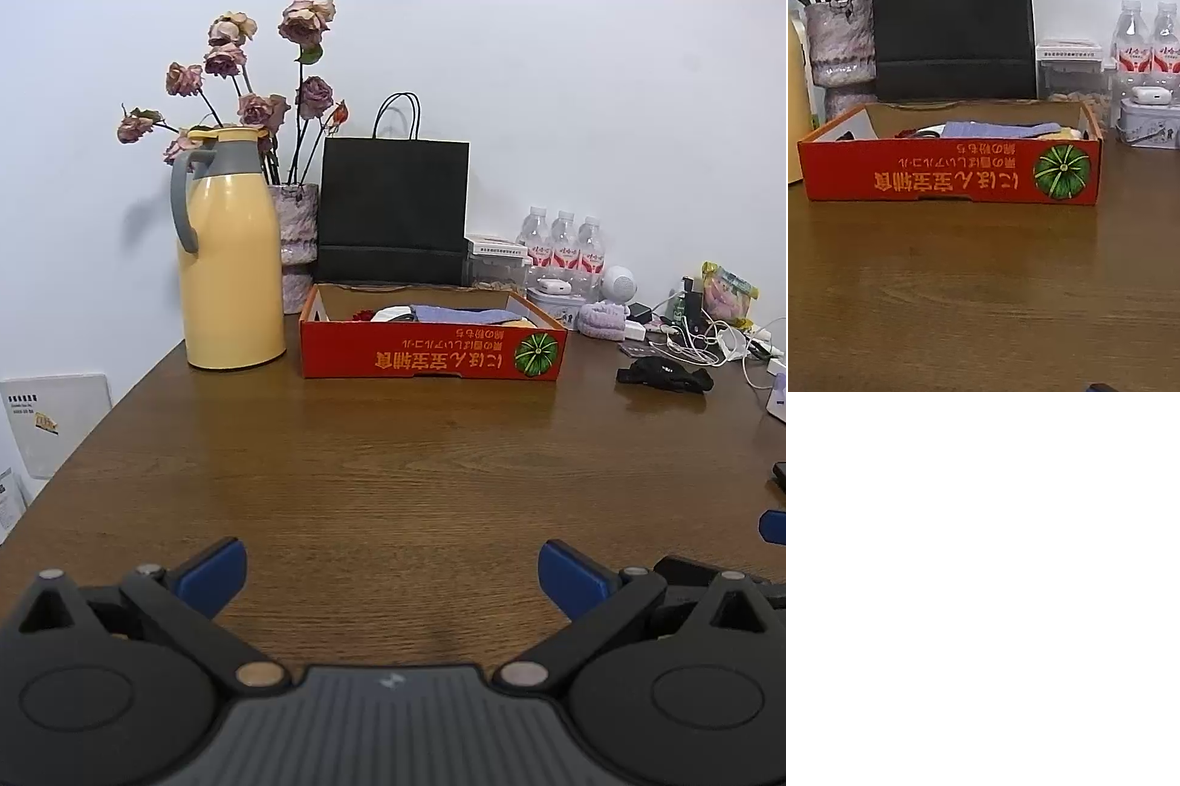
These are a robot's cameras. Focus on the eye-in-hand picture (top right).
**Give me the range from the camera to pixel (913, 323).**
Somewhere near 33.2cm.

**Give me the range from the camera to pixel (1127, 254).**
Somewhere near 41.9cm.

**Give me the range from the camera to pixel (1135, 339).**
Somewhere near 30.8cm.

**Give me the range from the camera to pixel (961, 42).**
Somewhere near 76.2cm.

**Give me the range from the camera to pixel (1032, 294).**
Somewhere near 36.3cm.

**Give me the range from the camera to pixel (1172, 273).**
Somewhere near 38.9cm.

